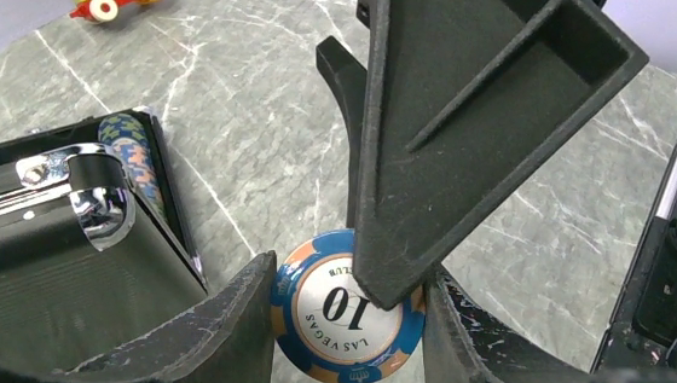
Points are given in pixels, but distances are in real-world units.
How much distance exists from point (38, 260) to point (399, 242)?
0.120 m

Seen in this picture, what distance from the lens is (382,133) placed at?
12.3cm

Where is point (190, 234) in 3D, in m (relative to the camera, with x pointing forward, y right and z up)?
(0.430, -0.119, -0.036)

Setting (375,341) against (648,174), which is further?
(648,174)

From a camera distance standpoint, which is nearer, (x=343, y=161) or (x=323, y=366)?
(x=323, y=366)

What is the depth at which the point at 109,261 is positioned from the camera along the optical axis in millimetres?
190

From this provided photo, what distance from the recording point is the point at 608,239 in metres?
0.412

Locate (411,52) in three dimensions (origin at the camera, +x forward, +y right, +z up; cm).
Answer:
(12.6, 1.8, 3.3)

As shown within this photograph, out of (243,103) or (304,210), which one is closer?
(304,210)

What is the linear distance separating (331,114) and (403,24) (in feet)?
1.334

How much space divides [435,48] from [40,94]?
56.9 cm

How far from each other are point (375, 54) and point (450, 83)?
0.019 m

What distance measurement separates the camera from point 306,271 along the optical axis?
0.130 metres

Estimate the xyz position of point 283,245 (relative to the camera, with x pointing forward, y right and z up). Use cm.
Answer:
(42.6, -4.3, -4.4)

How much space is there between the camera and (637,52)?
111mm

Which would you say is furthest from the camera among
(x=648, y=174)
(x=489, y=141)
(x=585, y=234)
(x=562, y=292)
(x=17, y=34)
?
(x=17, y=34)

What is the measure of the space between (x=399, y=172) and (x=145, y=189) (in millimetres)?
337

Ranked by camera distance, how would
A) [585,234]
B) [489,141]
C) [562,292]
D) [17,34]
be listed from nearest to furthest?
[489,141] < [562,292] < [585,234] < [17,34]

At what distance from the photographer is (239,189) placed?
1.545 ft

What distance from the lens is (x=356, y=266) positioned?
118 mm

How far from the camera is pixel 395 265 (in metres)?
0.117

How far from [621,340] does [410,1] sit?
32.6 centimetres

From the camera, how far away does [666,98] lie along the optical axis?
52.5 cm
